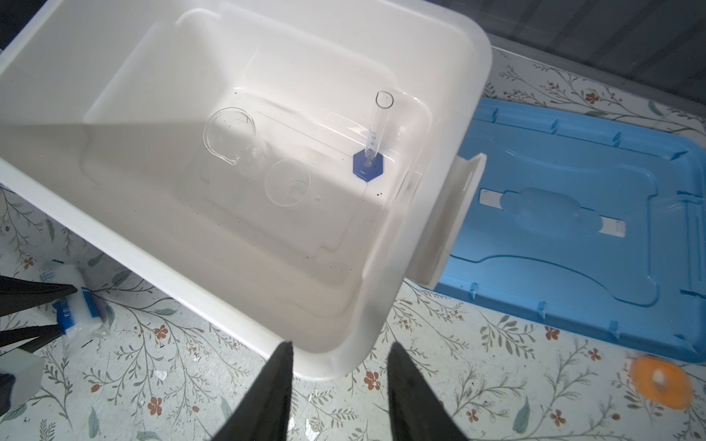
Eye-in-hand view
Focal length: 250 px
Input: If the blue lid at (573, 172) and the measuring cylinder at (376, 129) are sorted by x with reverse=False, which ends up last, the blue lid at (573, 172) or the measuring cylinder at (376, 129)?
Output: the blue lid
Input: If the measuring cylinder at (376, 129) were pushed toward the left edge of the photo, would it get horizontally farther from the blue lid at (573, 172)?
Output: yes
